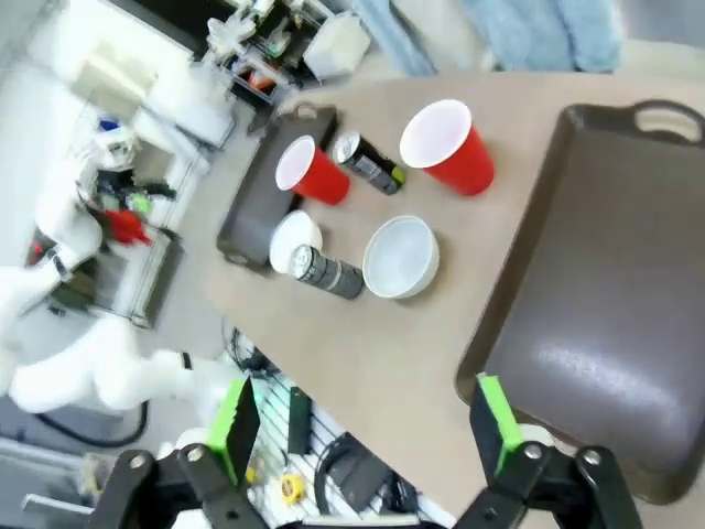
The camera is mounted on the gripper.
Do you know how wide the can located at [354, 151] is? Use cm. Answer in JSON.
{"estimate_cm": 4.4}
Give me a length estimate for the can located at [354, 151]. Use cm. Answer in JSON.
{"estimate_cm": 12.3}
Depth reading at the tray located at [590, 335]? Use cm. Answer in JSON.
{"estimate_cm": 35.8}
